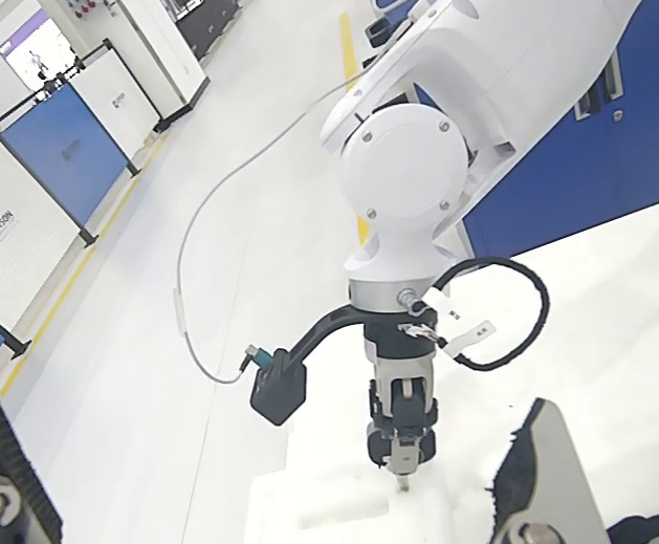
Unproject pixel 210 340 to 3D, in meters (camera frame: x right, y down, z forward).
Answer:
(-0.509, 0.285, 2.111)

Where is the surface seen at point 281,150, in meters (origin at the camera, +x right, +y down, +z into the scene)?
(-0.328, -0.801, 3.549)

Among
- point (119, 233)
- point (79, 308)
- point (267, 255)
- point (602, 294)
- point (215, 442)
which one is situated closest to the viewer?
point (602, 294)

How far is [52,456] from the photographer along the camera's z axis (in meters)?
1.963

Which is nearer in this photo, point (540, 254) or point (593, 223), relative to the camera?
point (540, 254)

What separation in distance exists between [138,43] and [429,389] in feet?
20.152

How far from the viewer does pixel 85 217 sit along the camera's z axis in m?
4.358

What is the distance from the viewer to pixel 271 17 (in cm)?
651.6

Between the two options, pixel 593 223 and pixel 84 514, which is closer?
pixel 593 223

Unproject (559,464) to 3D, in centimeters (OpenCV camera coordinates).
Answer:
(4.5, 3.7, 9.6)

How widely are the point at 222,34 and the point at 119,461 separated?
6.606m

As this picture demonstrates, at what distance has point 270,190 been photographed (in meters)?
3.096

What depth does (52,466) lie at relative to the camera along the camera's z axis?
1897 millimetres

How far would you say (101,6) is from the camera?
5.354 m

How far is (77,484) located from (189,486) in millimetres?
620

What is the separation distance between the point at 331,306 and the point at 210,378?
53.9 cm

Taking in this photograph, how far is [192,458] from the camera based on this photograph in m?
1.546

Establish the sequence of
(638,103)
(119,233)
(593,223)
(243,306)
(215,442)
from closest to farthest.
(638,103)
(593,223)
(215,442)
(243,306)
(119,233)

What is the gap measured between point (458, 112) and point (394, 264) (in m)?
0.096

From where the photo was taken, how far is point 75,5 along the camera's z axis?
17.430ft

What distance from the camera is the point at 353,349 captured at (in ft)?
2.247

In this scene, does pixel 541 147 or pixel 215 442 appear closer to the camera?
pixel 541 147

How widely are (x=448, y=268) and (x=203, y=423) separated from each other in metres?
1.511
